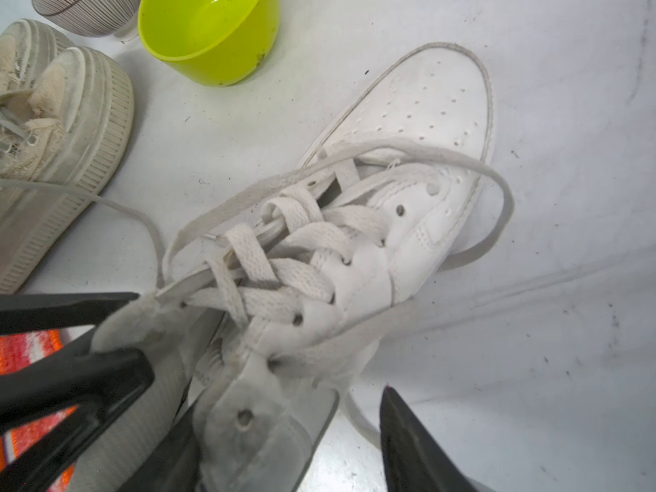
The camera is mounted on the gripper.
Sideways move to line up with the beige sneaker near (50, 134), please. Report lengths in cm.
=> 20.7 to the left
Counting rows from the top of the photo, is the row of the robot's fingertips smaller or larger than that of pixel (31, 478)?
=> Smaller.
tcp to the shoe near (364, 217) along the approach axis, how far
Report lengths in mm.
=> 35
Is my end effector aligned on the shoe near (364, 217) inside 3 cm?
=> No.
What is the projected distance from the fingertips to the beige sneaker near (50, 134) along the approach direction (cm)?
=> 17.5
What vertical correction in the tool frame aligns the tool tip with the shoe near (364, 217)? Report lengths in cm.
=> 5.0 up
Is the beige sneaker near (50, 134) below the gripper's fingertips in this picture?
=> No.
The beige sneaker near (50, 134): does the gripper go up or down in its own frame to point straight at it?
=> up
